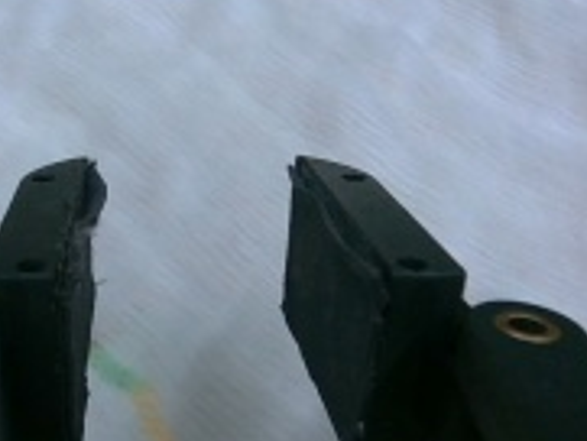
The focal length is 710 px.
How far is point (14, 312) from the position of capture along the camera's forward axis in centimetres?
7.2

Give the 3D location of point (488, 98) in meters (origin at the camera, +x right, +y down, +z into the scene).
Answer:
(0.045, -0.029, 0.182)

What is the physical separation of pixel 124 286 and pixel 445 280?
90 millimetres

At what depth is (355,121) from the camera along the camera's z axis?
0.18 metres

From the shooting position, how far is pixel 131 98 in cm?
17.7

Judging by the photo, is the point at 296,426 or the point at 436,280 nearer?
the point at 436,280

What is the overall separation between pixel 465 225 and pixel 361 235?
0.08 m

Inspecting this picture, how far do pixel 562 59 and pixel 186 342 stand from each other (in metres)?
0.12

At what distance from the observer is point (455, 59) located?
18.7 centimetres

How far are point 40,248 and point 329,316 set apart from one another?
1.51 inches

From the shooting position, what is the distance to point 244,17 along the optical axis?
193mm

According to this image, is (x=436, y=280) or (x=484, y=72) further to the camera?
(x=484, y=72)

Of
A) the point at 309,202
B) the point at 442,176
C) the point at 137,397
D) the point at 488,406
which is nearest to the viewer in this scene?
the point at 488,406

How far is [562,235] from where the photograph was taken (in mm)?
166

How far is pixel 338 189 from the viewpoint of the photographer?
9.9 cm

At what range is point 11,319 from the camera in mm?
72

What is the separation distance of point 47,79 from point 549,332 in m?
0.14

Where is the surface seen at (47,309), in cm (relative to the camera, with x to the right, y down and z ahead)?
(-2.6, 1.0, 7.2)

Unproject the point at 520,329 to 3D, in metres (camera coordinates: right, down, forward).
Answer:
(0.023, 0.012, 0.080)

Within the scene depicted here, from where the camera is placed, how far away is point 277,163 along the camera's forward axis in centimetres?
17.1

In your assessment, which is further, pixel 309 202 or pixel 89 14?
pixel 89 14

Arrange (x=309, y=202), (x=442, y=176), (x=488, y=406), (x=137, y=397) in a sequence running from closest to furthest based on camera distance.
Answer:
(x=488, y=406) → (x=309, y=202) → (x=137, y=397) → (x=442, y=176)

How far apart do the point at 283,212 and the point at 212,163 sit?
2.1cm
